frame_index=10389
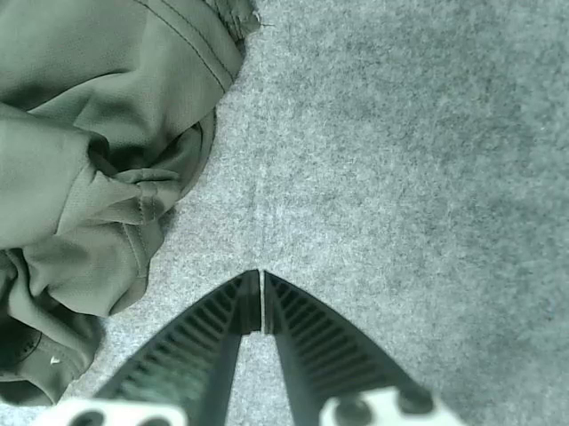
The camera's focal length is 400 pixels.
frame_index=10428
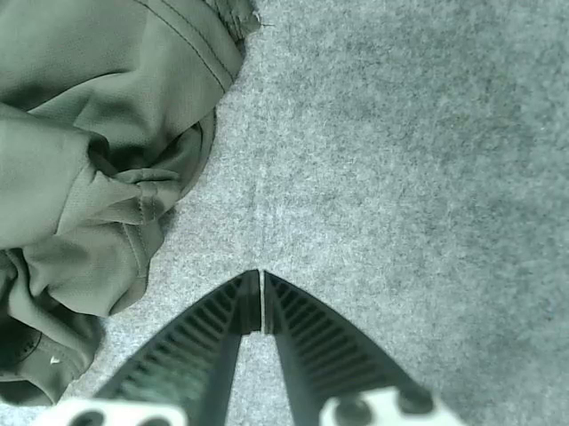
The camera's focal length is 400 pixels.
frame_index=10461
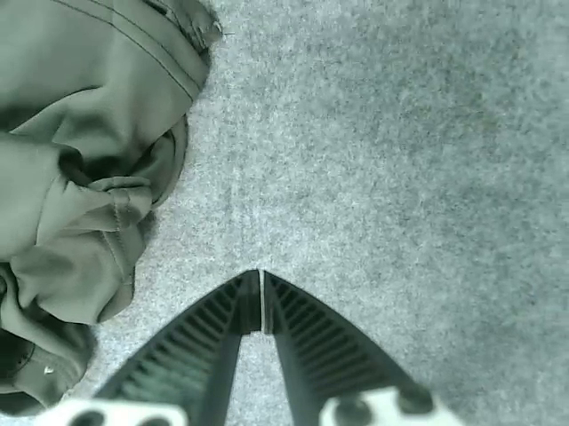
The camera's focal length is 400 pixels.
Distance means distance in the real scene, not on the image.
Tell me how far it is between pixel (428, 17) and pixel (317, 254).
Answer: approx 128 mm
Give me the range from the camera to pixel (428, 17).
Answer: Close to 182 mm.
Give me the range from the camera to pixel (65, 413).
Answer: 77 mm, roughly.
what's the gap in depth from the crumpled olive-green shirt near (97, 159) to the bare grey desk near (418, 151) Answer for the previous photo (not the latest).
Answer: It's 43 mm deeper.
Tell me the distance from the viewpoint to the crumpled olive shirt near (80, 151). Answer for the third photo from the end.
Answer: 151 mm.
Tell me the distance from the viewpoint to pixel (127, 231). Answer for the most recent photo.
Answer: Depth: 195 mm.
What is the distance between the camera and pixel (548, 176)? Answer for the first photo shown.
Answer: It's roughly 204 mm from the lens.
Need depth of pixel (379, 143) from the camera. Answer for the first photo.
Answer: It's 200 mm away.
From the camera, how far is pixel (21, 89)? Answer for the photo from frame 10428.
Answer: Roughly 182 mm.
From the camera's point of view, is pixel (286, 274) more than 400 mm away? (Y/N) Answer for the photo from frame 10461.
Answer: N
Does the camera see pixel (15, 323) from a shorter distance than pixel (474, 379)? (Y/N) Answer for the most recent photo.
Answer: Y
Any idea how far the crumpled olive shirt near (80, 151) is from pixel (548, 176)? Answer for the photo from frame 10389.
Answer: The distance is about 216 mm.
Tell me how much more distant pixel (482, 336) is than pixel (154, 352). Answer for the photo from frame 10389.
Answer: It's 141 mm farther away.
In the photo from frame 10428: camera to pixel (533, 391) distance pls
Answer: Pixel (533, 391) sits about 250 mm away.
